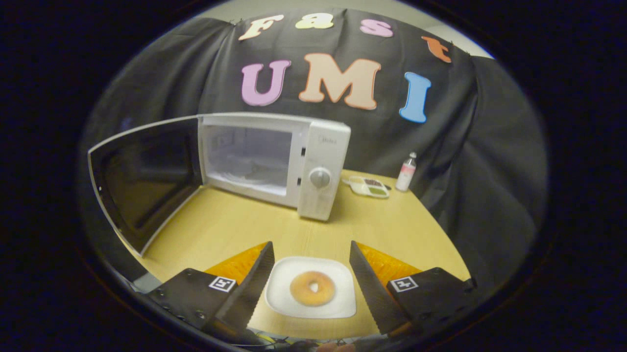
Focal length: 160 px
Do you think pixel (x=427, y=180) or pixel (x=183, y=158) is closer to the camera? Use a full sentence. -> Of pixel (x=427, y=180) and pixel (x=183, y=158), the camera is closer to pixel (x=183, y=158).
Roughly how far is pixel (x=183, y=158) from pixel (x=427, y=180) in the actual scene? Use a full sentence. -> A straight line from pixel (x=183, y=158) to pixel (x=427, y=180) would be 1.100m long.
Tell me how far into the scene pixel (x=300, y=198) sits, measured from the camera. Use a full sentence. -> The depth of pixel (x=300, y=198) is 0.358m.
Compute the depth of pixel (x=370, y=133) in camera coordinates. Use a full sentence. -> Looking through the camera, pixel (x=370, y=133) is about 0.682m away.
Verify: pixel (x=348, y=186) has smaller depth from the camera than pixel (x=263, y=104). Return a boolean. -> True
